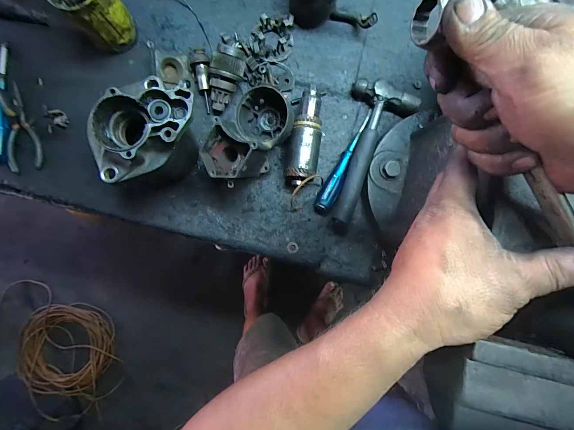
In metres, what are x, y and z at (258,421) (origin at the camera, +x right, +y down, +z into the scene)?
(-0.022, 0.155, 0.227)

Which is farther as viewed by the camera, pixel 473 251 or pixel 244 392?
pixel 244 392

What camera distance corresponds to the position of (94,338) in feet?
3.73

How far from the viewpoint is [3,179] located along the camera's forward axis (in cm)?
44.5

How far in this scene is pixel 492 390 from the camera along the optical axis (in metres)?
0.22

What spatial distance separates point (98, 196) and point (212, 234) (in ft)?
0.66

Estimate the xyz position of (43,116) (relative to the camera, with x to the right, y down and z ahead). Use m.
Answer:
(-0.394, -0.159, 0.451)

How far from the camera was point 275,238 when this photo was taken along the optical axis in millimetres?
477

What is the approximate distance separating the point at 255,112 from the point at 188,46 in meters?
0.17

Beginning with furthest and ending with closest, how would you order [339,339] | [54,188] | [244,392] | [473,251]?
1. [54,188]
2. [244,392]
3. [339,339]
4. [473,251]

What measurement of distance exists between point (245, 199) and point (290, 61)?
0.24 meters

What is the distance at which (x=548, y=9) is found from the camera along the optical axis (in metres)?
0.16

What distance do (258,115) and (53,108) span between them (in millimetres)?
333

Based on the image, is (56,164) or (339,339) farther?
(56,164)

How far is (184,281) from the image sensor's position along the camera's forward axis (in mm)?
1336

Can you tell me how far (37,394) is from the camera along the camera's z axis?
3.556ft

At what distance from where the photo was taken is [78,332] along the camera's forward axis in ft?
3.69

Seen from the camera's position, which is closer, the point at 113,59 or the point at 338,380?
the point at 338,380

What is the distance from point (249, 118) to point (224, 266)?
1024mm

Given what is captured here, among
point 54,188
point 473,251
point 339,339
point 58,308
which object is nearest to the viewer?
point 473,251

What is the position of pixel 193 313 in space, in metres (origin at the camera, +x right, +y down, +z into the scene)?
(-0.437, 0.453, 1.358)

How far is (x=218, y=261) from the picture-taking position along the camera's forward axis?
1.36m

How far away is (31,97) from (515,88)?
2.030ft
